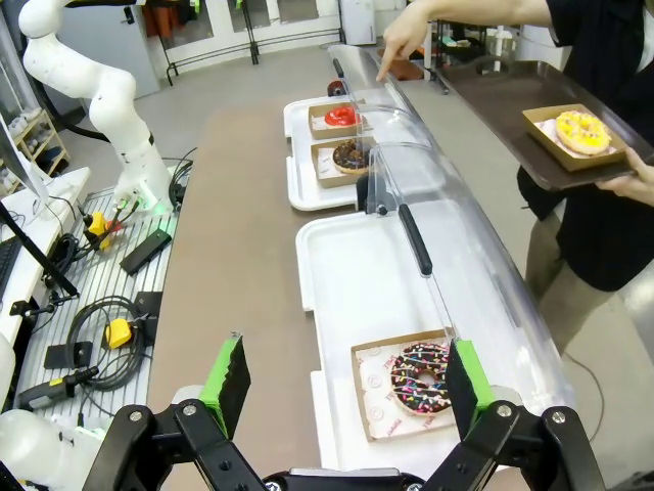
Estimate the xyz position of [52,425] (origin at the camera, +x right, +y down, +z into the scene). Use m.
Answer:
(-0.431, 0.269, 0.418)

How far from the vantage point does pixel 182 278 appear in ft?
2.08

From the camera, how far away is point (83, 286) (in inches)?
33.35

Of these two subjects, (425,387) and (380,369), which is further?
(380,369)

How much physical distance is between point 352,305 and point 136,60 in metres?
4.09

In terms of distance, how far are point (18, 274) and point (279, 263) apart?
846 mm

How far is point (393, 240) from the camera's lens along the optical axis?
2.055 feet

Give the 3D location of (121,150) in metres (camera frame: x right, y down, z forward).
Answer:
(-0.561, -0.277, 0.871)

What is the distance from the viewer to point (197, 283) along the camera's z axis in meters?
0.62

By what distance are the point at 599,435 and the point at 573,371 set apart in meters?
0.31

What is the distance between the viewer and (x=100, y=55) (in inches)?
123.30

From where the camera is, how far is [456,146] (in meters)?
2.30

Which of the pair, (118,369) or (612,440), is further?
(612,440)

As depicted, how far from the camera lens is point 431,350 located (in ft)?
1.48

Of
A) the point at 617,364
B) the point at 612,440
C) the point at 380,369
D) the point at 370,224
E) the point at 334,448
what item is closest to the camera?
the point at 334,448

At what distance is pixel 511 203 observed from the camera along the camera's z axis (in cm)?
191.4

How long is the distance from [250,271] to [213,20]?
4119 mm

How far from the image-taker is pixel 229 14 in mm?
3498

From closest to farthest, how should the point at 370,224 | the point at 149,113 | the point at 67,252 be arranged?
the point at 370,224 → the point at 67,252 → the point at 149,113

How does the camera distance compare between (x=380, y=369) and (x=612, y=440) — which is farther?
(x=612, y=440)

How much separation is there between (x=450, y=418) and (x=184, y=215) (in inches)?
25.19

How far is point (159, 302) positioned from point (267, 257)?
317 millimetres

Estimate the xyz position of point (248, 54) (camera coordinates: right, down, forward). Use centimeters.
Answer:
(-93.9, -235.8, 390.6)
